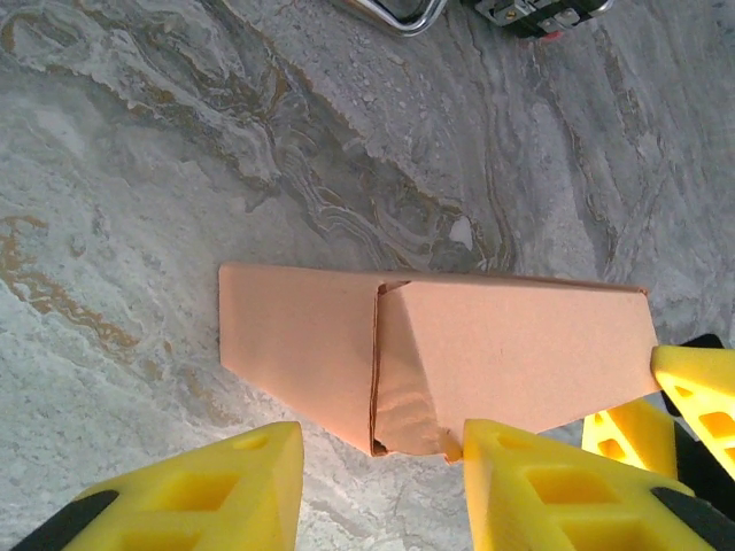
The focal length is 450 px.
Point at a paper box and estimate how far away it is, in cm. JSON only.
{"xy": [388, 358], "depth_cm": 10.7}
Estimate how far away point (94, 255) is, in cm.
15.4
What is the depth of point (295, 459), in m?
0.09
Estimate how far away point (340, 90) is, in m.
0.21
